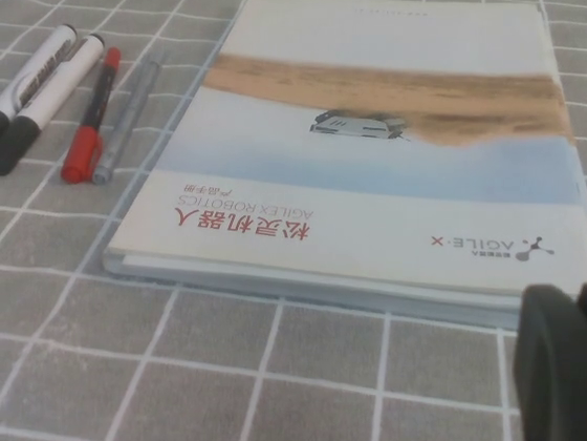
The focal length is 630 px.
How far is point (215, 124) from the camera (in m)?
0.35
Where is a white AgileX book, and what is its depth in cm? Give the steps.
Location: (368, 139)
Edge pixels: (181, 120), (582, 176)
Span in the image = sqrt((582 - 181)**2 + (176 - 120)**2) = 405 px
True span ~ 21.5 cm
Distance = focal length * true span / span in the image = 630 * 21.5 / 405 = 33.4 cm
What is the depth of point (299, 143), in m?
0.34
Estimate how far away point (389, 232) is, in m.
0.29
